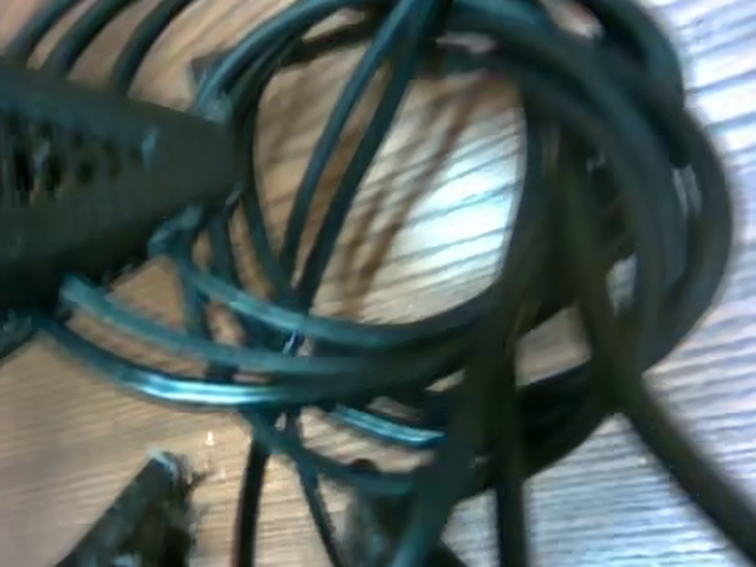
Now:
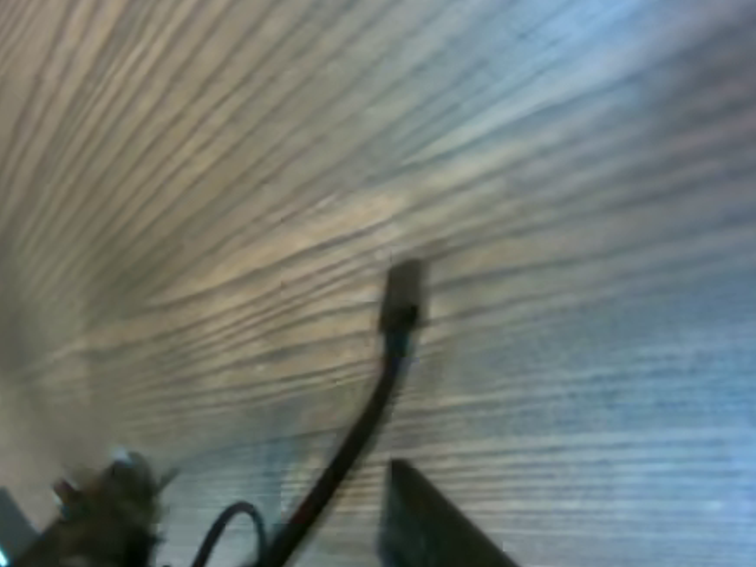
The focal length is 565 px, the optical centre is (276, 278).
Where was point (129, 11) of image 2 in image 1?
out of view
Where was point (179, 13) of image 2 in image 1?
out of view
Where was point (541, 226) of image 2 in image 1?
out of view
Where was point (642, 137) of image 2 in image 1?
out of view
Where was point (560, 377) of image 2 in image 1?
out of view
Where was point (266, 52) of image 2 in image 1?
out of view
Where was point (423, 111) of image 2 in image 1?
out of view
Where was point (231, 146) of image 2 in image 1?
out of view
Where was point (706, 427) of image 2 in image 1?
out of view
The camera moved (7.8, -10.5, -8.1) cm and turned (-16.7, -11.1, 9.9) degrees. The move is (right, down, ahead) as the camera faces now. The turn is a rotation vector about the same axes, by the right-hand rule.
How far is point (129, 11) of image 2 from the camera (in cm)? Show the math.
Same point in image 1: out of view, so can't triangulate
Estimated depth ≈ 19.2 cm
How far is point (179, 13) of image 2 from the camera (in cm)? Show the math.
Same point in image 1: out of view, so can't triangulate
Estimated depth ≈ 18.0 cm
